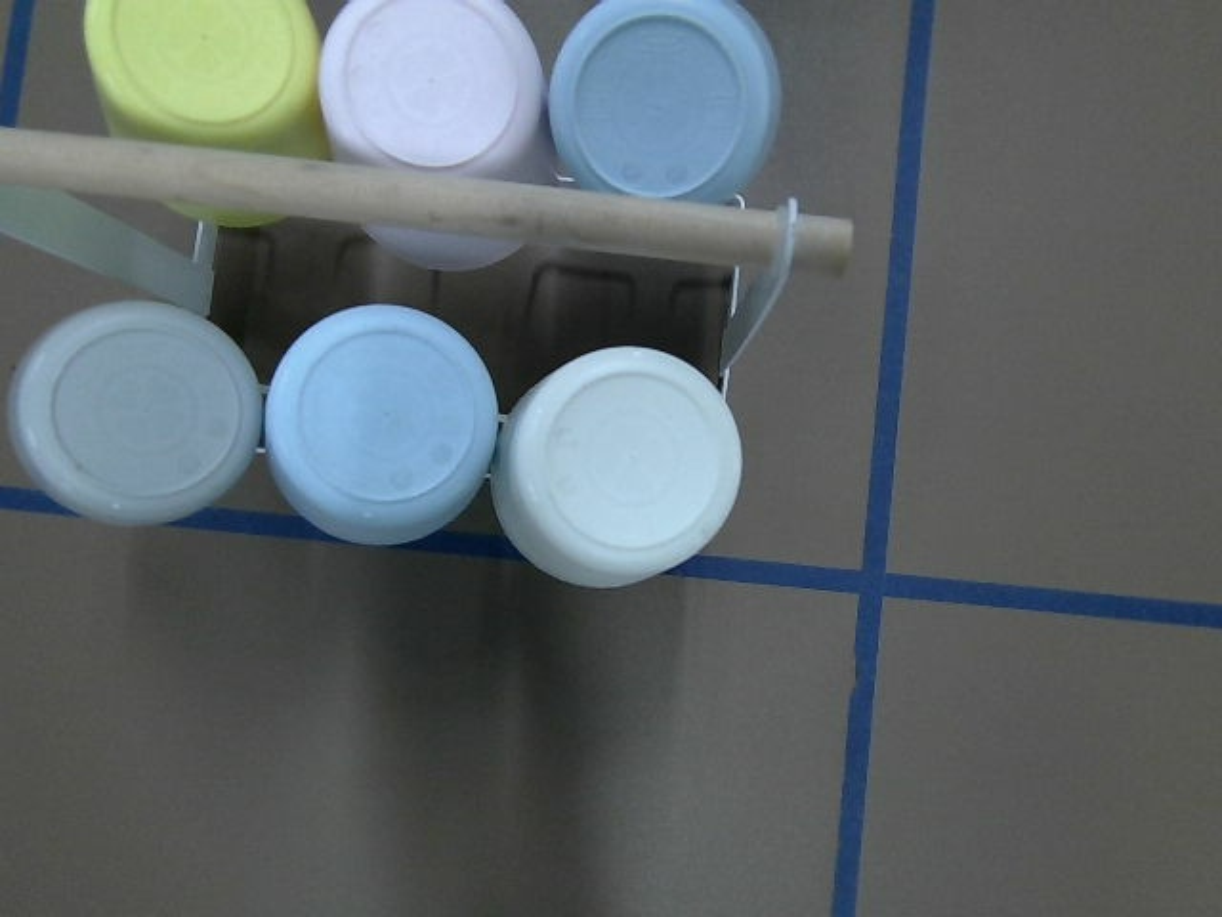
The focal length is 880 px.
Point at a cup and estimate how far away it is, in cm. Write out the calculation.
Pixel: (617, 469)
Edges: (564, 365), (666, 568)
Span in pixels = √((666 - 564)² + (568 - 365)²) = 227 px
Real span ≈ 5.7 cm
Distance = focal length × real span / span in pixels = 880 × 5.7 / 227 = 22.1 cm
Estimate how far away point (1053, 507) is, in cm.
37.2
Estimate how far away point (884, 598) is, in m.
0.37
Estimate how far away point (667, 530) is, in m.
0.22
